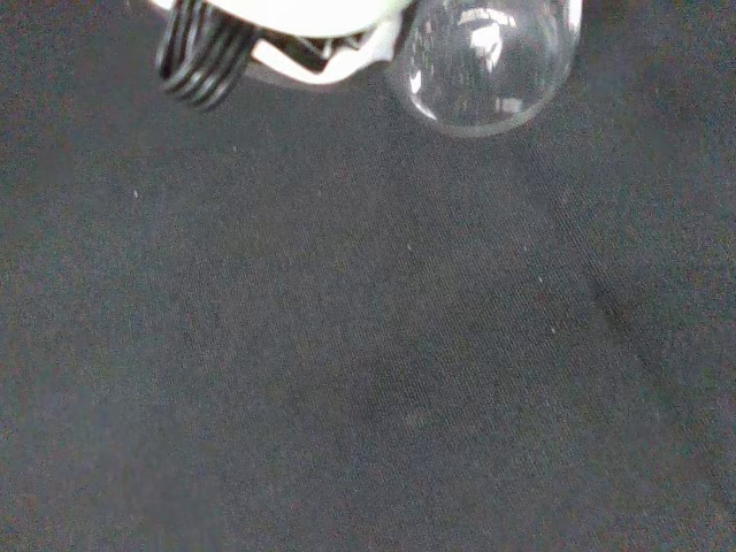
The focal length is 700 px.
Work out how far point (27, 75) is from the camera's viewpoint. [cm]
Answer:
Around 24.3 cm
Range to point (370, 420) (cm)?
Answer:
Around 16.4 cm
Please tell me the depth of point (366, 495) as seen from the camera. [cm]
Answer:
Around 15.8 cm
